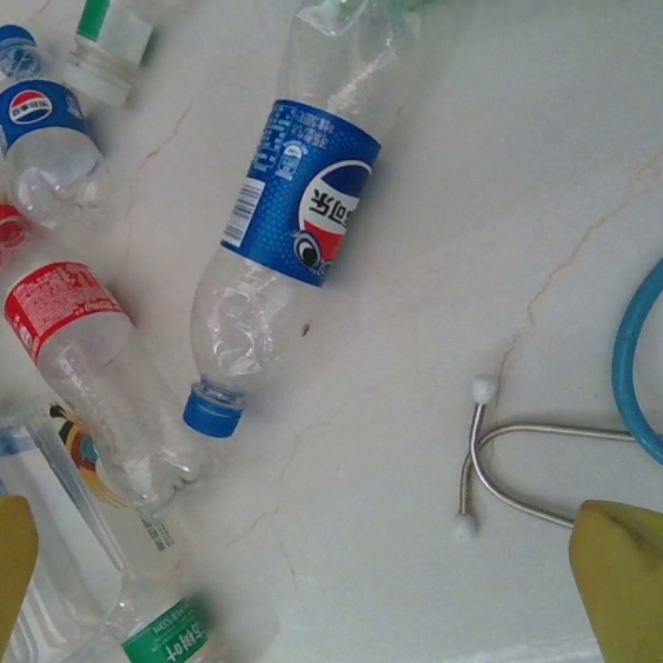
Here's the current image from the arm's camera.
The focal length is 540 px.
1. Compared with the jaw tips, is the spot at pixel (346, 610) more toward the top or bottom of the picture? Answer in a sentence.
The spot at pixel (346, 610) is nearer the bottom of the picture than the jaw tips.
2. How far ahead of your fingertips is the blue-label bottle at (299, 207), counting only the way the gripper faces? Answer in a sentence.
The approach depth from the fingertips to the blue-label bottle at (299, 207) is about 0.183 meters.
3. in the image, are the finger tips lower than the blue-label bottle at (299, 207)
Yes.
